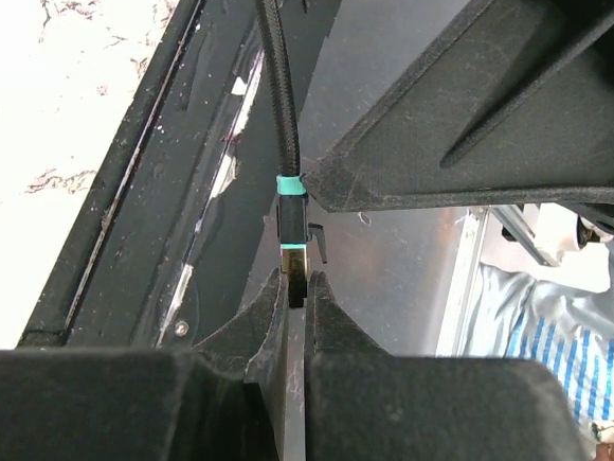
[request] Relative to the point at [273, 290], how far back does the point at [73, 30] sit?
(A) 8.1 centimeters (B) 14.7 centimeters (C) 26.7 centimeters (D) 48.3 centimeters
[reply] B
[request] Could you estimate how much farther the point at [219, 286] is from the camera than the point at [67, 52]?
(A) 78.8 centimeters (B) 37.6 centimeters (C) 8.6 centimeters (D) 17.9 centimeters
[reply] C
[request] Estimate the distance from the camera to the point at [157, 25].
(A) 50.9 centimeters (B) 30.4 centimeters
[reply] B
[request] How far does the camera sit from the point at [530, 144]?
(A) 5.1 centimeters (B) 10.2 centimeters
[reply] B
